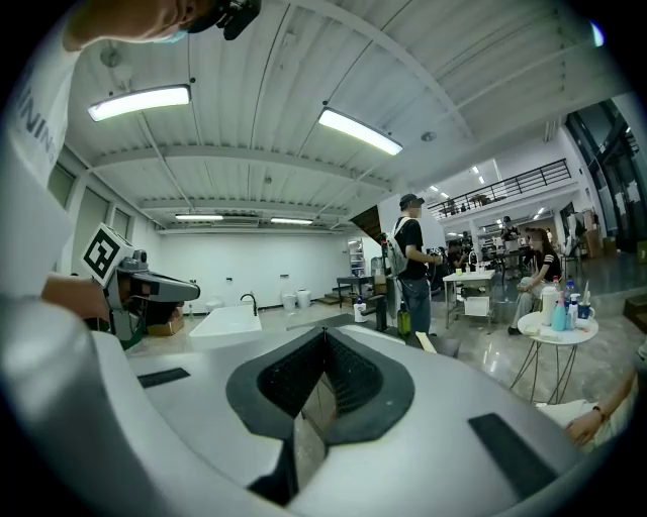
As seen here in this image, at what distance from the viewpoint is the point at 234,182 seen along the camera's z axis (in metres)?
2.55

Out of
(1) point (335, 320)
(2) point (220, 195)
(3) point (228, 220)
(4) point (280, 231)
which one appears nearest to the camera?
(1) point (335, 320)

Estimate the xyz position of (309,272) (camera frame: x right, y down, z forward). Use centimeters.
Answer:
(-55.9, 66.3, 550.0)

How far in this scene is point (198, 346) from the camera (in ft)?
3.50

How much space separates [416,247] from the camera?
1242 millimetres

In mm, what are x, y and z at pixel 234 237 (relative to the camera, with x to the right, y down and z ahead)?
(-2886, -510, 4419)

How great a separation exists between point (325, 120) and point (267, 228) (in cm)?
385.7

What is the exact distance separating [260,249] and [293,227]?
4.396 feet

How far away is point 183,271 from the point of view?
3.58 meters

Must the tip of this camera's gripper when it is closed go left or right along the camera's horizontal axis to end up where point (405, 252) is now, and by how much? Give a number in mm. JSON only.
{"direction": "right", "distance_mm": 726}

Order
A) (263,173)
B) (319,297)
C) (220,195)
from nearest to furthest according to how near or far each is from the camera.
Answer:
(263,173) < (220,195) < (319,297)

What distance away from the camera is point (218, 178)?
231.1cm

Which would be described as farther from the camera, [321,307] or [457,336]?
[321,307]

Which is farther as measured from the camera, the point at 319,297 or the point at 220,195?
the point at 319,297

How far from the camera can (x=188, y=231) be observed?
349.0 centimetres

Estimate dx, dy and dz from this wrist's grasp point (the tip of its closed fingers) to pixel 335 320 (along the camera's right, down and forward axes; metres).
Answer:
(0.075, 0.412, 0.906)

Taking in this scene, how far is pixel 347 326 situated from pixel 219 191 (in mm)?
3486

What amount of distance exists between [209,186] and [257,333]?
2.91 m

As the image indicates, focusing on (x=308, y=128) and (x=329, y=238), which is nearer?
(x=308, y=128)

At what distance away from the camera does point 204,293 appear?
3.82m

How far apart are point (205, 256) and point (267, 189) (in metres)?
2.95

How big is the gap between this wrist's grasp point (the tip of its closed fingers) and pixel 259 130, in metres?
2.32

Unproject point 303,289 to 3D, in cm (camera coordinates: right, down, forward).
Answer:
(-76.3, 126.1, 532.6)

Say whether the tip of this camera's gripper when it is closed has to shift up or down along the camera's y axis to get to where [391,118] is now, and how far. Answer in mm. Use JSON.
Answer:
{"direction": "up", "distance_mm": 1786}

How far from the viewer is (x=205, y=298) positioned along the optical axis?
381.4 centimetres

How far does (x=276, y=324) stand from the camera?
3223 millimetres

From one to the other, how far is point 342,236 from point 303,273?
2.13m
